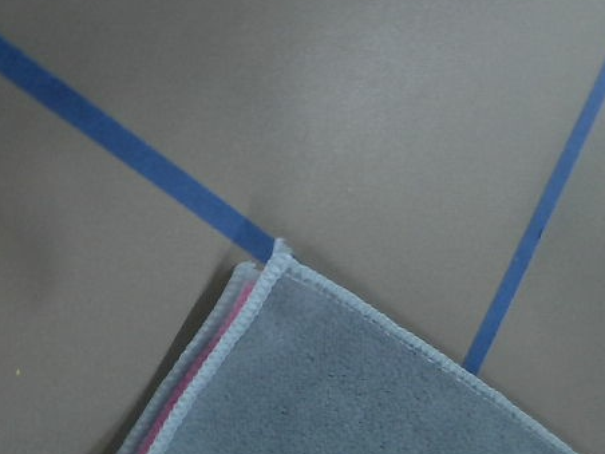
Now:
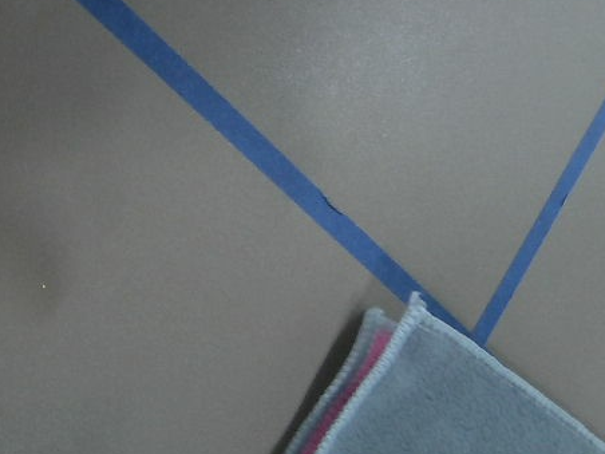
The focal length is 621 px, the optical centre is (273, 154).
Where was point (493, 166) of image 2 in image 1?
[464, 208]
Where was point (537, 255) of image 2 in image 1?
[518, 290]
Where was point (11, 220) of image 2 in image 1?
out of view
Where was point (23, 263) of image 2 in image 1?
[2, 352]
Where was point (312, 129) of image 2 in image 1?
[278, 192]
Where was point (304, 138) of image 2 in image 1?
[271, 202]
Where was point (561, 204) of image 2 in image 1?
[538, 237]
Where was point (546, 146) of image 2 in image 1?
[517, 182]
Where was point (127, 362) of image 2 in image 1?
[111, 438]
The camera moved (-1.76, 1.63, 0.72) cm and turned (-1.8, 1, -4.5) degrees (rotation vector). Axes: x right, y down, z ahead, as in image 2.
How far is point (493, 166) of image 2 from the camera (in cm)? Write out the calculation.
Match in image 1: (464, 208)
Lens distortion: small
Without the rotation = (464, 208) rotated by (1.8, -1, 4.5) degrees = (448, 202)
Parallax in x = 448 - 493 = -45 px
Pixels from centre = 448 - 273 = 175 px
Depth = (focal length × move right - pixels from centre × move ahead) / parallax = (621 × (-1.76) - 175 × 0.72) / (-45) = (-1092.96 - 126) / (-45) = -1218.96 / (-45) = 27.1 cm
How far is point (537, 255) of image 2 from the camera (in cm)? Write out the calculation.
Match in image 1: (518, 290)
Lens distortion: small
Without the rotation = (518, 290) rotated by (1.8, -1, 4.5) degrees = (493, 287)
Parallax in x = 493 - 537 = -44 px
Pixels from centre = 493 - 273 = 220 px
Depth = (focal length × move right - pixels from centre × move ahead) / parallax = (621 × (-1.76) - 220 × 0.72) / (-44) = (-1092.96 - 158.4) / (-44) = -1251.36 / (-44) = 28.4 cm
